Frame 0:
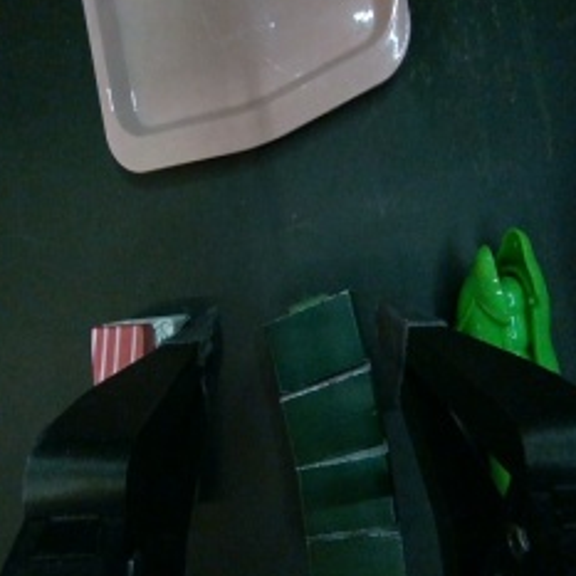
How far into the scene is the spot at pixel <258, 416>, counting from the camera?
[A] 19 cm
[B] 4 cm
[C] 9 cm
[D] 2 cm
[A]
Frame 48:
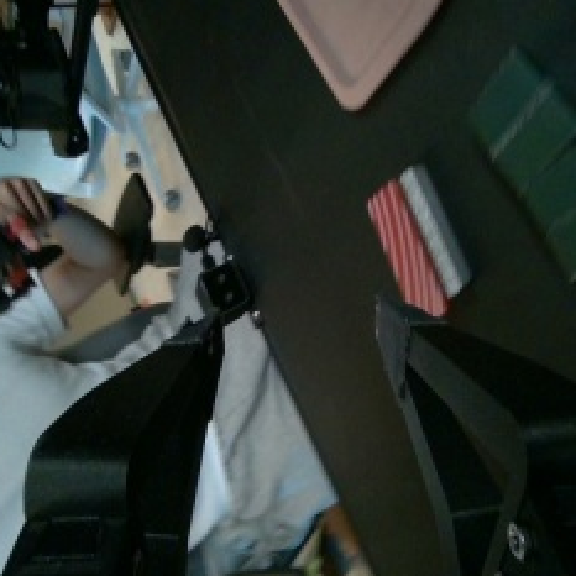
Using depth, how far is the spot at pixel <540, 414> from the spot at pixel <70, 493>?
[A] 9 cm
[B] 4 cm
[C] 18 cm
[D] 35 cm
[A]
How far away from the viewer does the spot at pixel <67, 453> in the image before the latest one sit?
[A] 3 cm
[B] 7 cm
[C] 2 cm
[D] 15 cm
[B]
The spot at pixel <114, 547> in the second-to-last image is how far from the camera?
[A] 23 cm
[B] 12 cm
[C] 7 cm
[C]
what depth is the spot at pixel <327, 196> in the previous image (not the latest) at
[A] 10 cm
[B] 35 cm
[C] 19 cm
[C]
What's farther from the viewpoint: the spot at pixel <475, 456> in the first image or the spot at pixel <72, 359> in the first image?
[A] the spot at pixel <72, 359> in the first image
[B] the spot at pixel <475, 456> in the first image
[A]
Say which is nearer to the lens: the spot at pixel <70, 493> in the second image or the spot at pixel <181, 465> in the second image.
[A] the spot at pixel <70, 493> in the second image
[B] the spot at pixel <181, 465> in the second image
[A]
